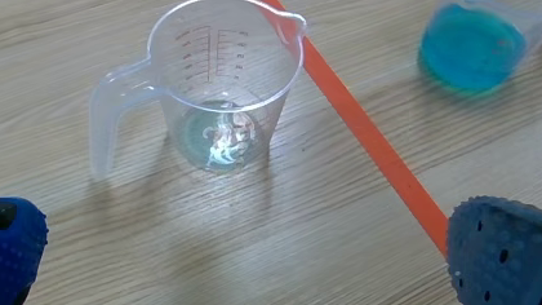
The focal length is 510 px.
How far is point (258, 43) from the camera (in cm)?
34.1
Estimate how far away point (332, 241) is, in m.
0.350
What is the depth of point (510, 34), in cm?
35.9
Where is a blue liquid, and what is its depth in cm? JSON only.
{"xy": [474, 49], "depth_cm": 37.7}
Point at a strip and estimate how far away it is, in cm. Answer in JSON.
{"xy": [352, 114], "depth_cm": 39.8}
